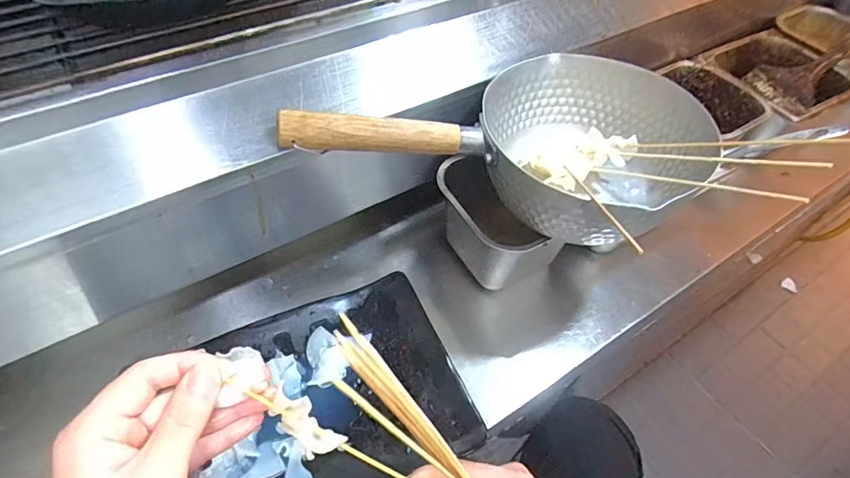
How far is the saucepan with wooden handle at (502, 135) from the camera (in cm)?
42.3
